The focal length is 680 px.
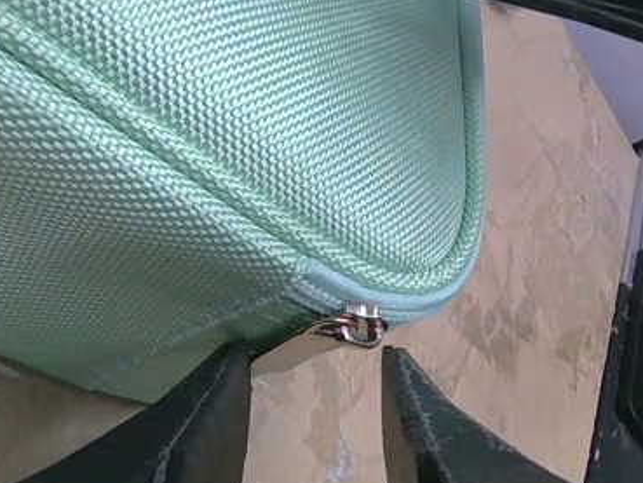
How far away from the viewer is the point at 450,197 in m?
0.158

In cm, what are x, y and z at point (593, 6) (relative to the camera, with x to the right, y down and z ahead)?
(5.2, -4.5, 12.7)

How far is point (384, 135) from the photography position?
0.476 ft

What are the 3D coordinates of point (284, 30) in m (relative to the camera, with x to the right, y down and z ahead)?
(-0.007, -0.041, 0.133)

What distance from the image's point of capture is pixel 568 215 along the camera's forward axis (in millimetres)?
479

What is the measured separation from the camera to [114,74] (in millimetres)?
105

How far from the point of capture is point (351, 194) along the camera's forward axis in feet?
0.421

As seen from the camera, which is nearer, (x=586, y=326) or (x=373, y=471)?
(x=373, y=471)

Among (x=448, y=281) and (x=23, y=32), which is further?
(x=448, y=281)

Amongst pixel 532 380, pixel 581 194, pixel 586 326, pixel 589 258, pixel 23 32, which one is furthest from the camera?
pixel 581 194

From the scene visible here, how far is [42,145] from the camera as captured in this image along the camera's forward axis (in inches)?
4.11

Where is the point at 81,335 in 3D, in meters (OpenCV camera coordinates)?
(-0.053, 0.021, 0.152)

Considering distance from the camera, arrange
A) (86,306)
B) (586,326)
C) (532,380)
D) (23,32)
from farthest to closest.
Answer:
(586,326) > (532,380) > (86,306) > (23,32)

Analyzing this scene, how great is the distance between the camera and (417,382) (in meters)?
0.118

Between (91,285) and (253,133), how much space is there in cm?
4.6

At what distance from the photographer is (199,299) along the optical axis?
0.431 ft

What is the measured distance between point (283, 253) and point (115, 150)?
0.107ft

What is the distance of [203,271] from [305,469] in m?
0.122

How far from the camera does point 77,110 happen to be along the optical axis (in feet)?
0.339

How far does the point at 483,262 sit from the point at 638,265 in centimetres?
24.2

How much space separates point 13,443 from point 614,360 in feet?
1.253

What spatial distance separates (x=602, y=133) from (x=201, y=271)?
575 millimetres

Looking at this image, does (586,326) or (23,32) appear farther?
(586,326)
